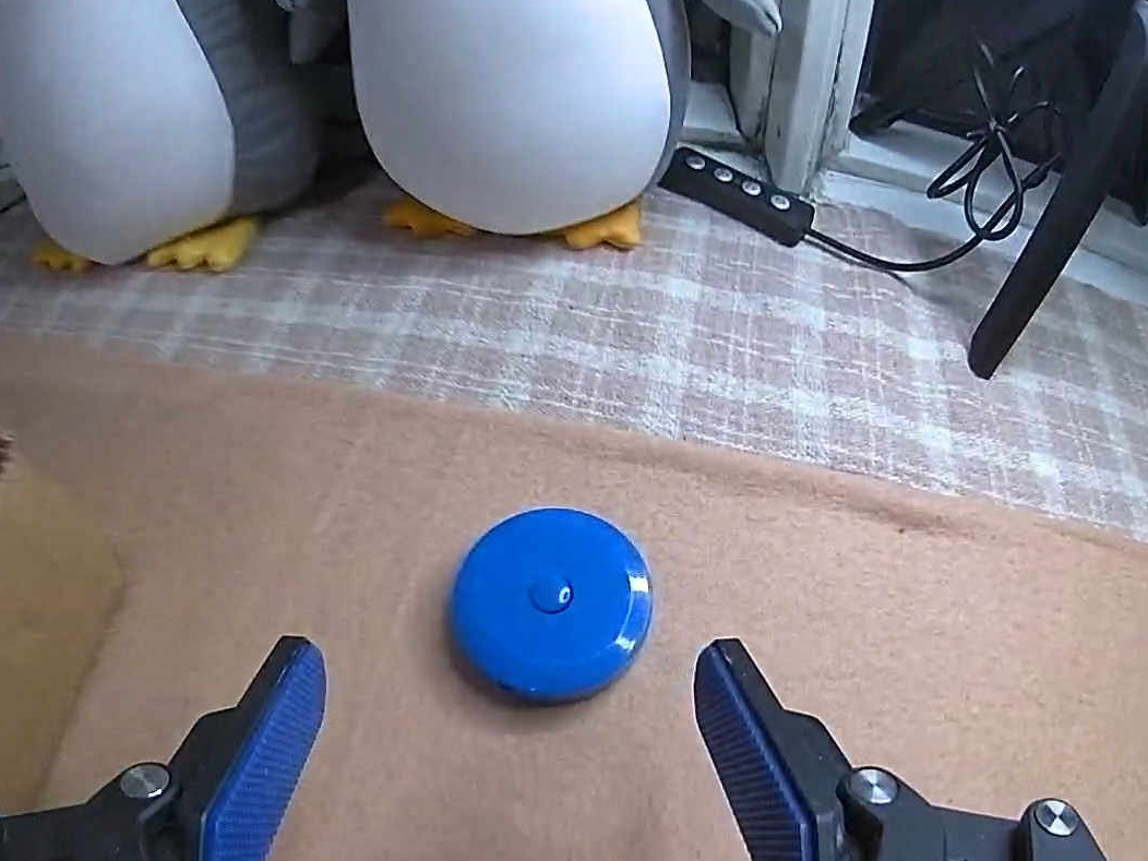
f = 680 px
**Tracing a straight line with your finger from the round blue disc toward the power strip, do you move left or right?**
right

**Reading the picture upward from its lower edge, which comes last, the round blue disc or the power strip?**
the power strip

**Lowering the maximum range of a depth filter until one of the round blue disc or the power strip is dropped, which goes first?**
the power strip

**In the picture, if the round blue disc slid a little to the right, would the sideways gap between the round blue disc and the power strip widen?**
no

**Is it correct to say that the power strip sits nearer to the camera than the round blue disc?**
no

